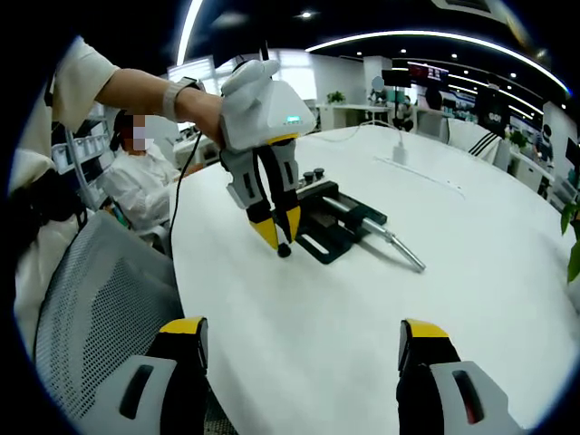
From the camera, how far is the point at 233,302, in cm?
20.3
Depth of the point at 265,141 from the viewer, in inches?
5.7
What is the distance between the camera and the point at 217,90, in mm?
3308
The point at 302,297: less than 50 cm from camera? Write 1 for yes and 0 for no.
1
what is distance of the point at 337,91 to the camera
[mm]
3533
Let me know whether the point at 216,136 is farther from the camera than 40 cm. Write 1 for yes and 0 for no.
0
